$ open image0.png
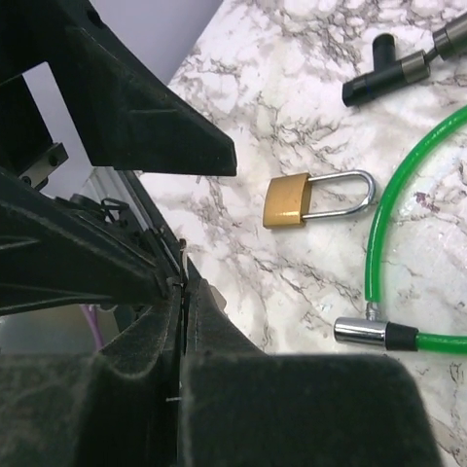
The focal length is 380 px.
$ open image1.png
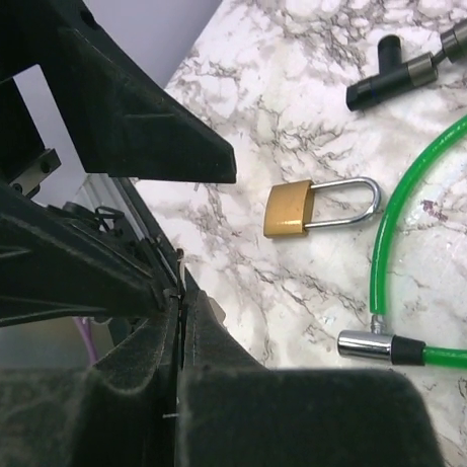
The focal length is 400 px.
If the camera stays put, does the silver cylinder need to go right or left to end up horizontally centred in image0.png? left
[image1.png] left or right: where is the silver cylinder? right
